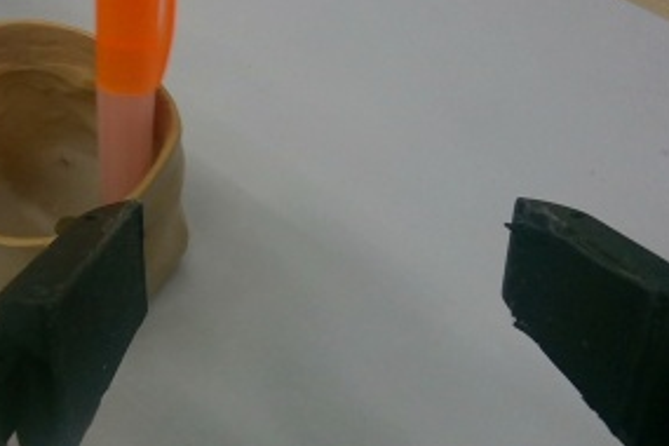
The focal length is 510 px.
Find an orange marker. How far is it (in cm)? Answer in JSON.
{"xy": [130, 48], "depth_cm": 11.1}
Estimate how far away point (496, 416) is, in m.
0.18
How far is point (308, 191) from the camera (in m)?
0.22
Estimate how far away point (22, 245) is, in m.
0.11
